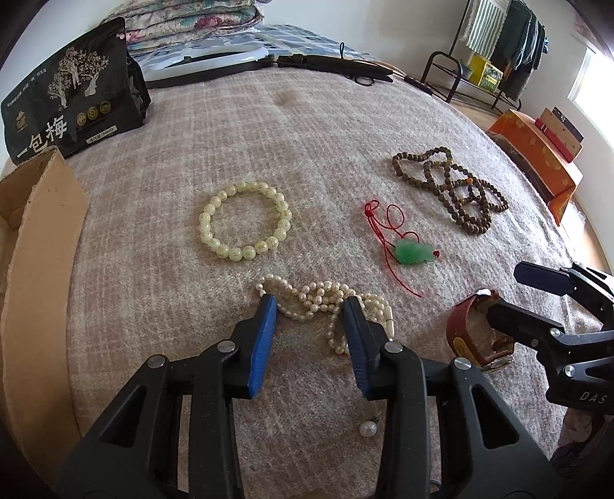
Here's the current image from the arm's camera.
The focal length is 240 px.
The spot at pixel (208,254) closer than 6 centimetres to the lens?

No.

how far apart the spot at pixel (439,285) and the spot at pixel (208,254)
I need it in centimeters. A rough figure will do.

About 15 centimetres.

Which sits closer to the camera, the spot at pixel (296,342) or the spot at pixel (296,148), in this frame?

The spot at pixel (296,342).

